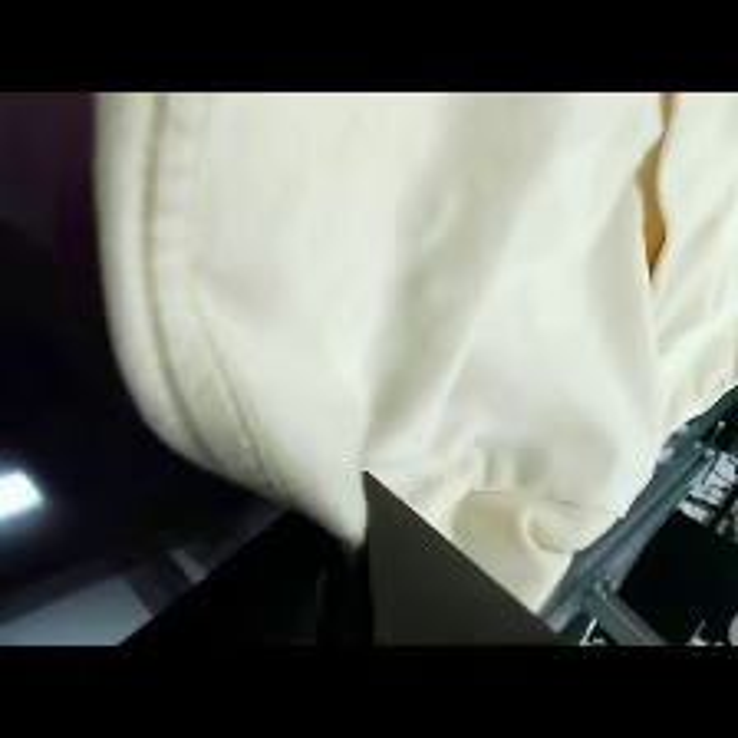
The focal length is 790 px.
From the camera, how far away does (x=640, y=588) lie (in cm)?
69.8

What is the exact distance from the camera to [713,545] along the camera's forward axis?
0.672 m

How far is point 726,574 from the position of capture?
65.8cm

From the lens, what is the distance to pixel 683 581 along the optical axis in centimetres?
67.6

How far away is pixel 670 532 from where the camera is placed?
2.259 ft

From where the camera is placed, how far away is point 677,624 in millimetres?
679

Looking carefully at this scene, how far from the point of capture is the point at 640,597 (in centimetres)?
69.8
